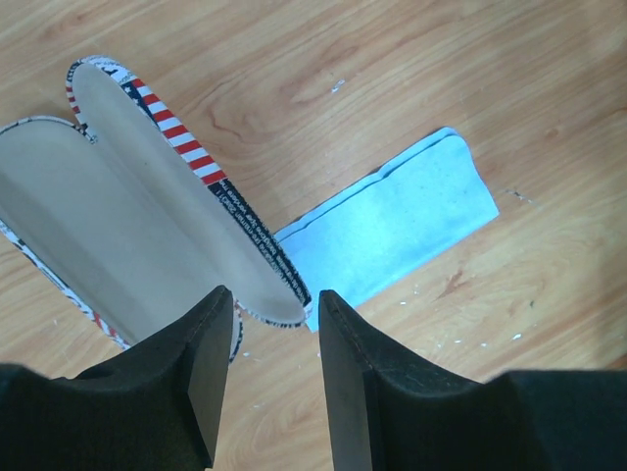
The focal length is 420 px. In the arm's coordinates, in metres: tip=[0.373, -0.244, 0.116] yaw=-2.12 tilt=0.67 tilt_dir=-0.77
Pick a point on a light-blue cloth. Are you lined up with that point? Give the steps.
Light-blue cloth: pixel (419, 203)
Going straight down, the gripper lands at: (246, 233)
Offset right in the image ~ 0.105 m
Offset up in the image ~ 0.018 m
Image right, in the arm's axes = (cos(yaw), sin(yaw)) = (cos(-2.12), sin(-2.12)) = (-0.522, -0.853)
Image up, in the arm's axes = (-sin(yaw), cos(yaw)) = (0.853, -0.522)
Move = offset right * image right + offset up * image up = 0.105 * (-0.522, -0.853) + 0.018 * (0.853, -0.522) = (-0.039, -0.099) m
Target = tip + move = (0.373, -0.244) + (-0.039, -0.099) = (0.334, -0.343) m
Length of the move = sqrt((-0.039)**2 + (-0.099)**2) = 0.106 m
Lined up (within 0.02 m)? 0.106 >= 0.02, so no
